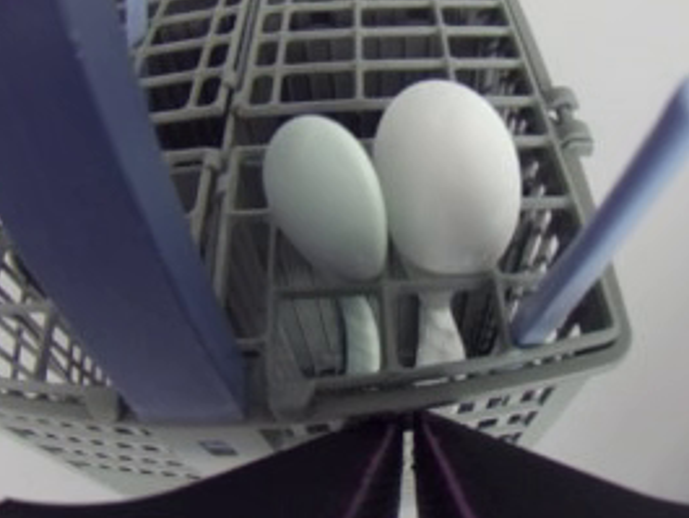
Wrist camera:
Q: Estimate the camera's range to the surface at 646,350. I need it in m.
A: Around 0.214 metres
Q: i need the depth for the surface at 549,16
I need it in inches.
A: Around 13.6 inches
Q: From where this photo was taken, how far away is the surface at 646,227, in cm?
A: Around 24.8 centimetres
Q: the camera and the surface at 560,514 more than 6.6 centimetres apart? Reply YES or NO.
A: NO
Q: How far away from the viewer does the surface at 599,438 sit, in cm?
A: Around 19.7 centimetres
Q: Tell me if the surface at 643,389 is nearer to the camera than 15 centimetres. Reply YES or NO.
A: NO
